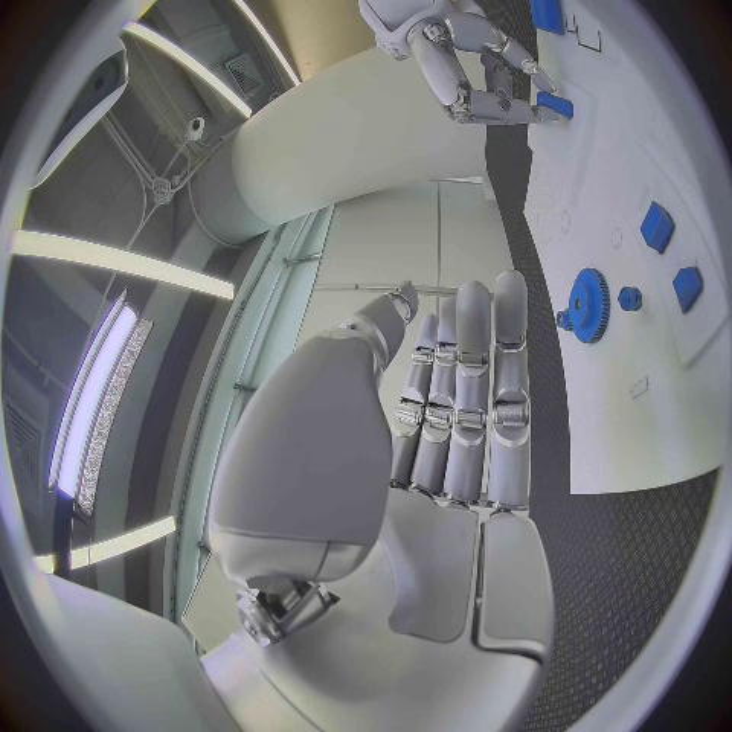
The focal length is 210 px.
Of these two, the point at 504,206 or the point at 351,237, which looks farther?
the point at 351,237

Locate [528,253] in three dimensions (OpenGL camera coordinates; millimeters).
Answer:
(308, 178, -310)

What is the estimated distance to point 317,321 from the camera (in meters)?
1.34

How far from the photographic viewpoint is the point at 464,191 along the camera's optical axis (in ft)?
4.30

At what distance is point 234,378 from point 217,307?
0.51m

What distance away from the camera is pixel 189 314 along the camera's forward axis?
1.30 metres

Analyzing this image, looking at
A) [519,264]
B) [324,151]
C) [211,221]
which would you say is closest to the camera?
[519,264]

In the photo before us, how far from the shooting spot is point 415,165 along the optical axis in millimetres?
1024

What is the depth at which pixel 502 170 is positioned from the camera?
388mm

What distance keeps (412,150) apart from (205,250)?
1.86m

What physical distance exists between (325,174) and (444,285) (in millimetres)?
981

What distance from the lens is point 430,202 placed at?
1.36 meters

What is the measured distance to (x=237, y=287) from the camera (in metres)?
1.46

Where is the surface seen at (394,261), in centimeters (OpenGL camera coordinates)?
(16.3, 56.5, -129.5)

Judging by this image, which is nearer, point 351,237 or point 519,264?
point 519,264

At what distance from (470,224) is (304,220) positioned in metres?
1.74

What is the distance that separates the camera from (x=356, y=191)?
48.61 inches

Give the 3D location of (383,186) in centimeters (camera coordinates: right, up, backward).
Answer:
(9.4, 97.1, -118.4)

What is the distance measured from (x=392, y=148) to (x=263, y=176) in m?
0.92

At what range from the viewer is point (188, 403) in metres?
1.17

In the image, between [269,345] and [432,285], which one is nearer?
[432,285]

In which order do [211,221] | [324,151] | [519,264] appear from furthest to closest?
[211,221] > [324,151] > [519,264]

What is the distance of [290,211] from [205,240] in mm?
895
